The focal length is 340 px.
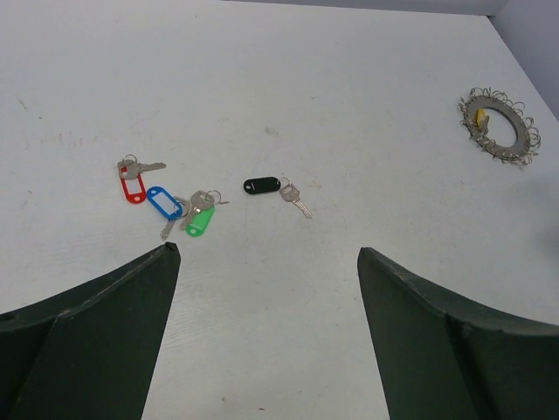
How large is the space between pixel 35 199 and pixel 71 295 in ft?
1.082

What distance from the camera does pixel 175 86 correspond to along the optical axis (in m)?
0.460

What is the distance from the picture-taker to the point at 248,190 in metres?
0.424

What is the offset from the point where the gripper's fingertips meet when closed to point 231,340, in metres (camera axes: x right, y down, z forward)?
(-0.042, 0.113, 0.204)

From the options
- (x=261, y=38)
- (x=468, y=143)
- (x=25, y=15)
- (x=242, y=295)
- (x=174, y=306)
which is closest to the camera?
(x=174, y=306)

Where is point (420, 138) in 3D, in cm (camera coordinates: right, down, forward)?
(23.0, -12.1, 55.1)

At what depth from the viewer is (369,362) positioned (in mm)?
383

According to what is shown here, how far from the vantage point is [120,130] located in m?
0.412

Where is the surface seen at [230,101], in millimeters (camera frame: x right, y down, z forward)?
(-66, -155, 475)

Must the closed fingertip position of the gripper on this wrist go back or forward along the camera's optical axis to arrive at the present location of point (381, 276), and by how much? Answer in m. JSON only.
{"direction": "back", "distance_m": 0.034}

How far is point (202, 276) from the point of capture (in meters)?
0.370

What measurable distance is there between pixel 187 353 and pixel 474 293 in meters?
0.377

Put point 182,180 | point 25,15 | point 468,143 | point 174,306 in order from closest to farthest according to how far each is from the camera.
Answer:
point 174,306 → point 182,180 → point 25,15 → point 468,143

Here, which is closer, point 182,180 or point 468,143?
point 182,180

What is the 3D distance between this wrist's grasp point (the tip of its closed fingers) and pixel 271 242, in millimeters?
259

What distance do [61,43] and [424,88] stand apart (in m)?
0.563

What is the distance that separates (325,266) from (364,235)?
0.241 ft

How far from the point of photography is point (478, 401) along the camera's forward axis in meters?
0.063

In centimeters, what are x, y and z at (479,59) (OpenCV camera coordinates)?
(41.1, -31.6, 69.3)

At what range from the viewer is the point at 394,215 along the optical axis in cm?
47.5

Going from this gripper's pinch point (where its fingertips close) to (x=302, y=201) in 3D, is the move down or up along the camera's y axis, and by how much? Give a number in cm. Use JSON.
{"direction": "up", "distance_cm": 3.3}

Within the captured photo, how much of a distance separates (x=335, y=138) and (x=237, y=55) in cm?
19.4

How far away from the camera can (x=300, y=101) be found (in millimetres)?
511

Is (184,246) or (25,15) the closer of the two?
(184,246)

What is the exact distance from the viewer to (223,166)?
431 millimetres

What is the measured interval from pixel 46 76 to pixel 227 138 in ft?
0.751

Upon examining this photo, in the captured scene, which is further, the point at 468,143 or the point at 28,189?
the point at 468,143
